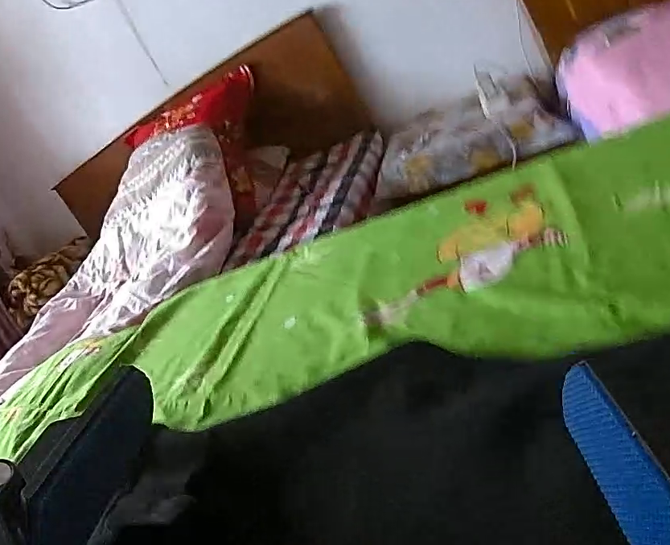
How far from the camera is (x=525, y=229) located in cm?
40.1

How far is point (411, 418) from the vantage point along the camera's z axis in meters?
0.268

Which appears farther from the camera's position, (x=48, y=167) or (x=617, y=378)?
(x=48, y=167)

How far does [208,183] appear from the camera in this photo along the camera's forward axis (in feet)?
4.499

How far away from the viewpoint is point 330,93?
1632mm

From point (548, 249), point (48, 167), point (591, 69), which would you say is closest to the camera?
point (548, 249)

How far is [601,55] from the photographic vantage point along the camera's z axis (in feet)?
3.026

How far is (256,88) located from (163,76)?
0.426 meters

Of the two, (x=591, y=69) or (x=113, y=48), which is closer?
(x=591, y=69)

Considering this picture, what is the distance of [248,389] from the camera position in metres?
0.415

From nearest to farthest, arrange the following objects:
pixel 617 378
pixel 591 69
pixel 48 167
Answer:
pixel 617 378
pixel 591 69
pixel 48 167

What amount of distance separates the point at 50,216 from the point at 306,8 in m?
1.730

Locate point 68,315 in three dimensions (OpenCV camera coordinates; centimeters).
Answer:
(-88.4, 15.8, 147.2)

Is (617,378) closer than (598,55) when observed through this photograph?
Yes

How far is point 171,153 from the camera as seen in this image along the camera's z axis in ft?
4.842

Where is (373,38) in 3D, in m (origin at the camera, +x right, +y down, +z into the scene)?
(0.124, -0.779, 1.518)

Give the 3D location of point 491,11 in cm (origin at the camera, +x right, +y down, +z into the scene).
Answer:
(50.0, -83.2, 137.1)

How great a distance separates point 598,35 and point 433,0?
0.577 metres

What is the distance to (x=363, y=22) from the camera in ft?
4.898

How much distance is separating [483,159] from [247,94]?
0.876 m

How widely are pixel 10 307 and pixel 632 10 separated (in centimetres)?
282.0

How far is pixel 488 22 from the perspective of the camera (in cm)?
139.5

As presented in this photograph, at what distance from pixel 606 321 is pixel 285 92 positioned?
1.578 m
